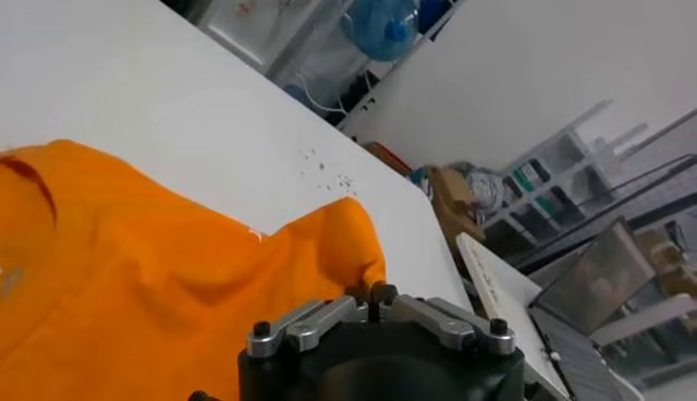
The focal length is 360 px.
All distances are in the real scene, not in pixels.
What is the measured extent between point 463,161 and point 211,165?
230.0 centimetres

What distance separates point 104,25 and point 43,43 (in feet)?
0.282

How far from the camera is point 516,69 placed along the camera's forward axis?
2.034 m

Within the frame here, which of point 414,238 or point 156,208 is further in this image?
point 414,238

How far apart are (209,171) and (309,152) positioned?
203mm

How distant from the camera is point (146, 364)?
0.796ft

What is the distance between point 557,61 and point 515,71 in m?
0.239

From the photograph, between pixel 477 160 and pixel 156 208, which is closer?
pixel 156 208

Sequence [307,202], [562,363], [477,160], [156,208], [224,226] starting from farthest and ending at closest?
[477,160] → [562,363] → [307,202] → [224,226] → [156,208]

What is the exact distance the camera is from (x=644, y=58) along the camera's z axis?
2.079 metres

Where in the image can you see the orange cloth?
(328, 245)

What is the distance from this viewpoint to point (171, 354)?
0.824 ft

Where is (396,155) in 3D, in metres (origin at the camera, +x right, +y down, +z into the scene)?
(0.296, -0.318, 2.354)

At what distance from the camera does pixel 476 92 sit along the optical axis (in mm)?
2102

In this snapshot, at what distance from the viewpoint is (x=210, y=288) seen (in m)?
0.275

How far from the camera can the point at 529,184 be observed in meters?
2.479

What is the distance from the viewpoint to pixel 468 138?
233.9 centimetres

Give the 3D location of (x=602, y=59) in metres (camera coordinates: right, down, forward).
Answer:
(1.451, -0.834, 2.047)
